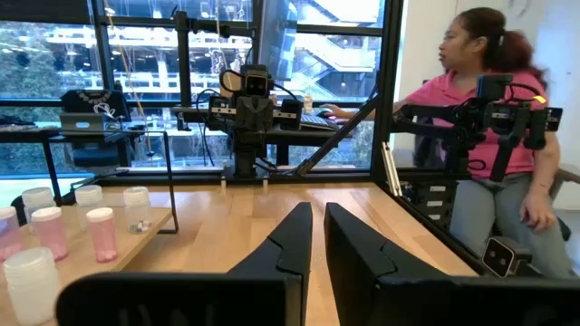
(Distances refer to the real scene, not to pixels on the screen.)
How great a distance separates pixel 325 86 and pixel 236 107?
2.665 meters

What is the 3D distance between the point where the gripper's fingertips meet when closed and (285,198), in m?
0.562

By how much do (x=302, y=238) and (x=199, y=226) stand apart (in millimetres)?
501

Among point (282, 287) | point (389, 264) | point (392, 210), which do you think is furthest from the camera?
point (392, 210)

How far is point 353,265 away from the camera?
70 mm

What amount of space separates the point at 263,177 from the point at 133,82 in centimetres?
255.0

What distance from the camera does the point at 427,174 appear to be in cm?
83.2

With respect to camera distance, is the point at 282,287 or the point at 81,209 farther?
the point at 81,209

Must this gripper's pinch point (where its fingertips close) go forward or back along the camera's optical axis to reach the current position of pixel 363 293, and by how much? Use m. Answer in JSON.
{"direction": "back", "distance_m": 0.045}

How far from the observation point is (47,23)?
2505 mm

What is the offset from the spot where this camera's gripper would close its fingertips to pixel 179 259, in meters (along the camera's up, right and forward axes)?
(-0.122, -0.179, 0.328)

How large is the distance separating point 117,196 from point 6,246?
0.313 meters

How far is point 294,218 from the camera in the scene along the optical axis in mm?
87

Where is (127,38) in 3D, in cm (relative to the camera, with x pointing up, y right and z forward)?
(116.5, -151.2, 265.6)

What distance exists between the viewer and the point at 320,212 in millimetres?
601

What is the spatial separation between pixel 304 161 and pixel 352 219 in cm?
72.4

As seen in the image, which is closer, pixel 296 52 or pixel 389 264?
pixel 389 264

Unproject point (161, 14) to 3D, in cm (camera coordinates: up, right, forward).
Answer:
(138.5, -119.3, 265.1)

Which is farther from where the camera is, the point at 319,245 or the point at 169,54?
the point at 169,54

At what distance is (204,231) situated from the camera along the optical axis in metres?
0.521

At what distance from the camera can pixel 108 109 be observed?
2153 mm

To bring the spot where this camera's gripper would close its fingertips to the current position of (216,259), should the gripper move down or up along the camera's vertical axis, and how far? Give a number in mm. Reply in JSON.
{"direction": "down", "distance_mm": 122}

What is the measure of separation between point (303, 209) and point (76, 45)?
11.019ft

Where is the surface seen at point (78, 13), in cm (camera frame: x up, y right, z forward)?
(133.2, -186.8, 252.9)

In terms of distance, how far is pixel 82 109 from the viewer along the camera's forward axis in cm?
221.3

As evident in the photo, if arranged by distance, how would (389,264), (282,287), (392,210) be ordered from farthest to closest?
(392,210), (389,264), (282,287)

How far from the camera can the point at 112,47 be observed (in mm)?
2660
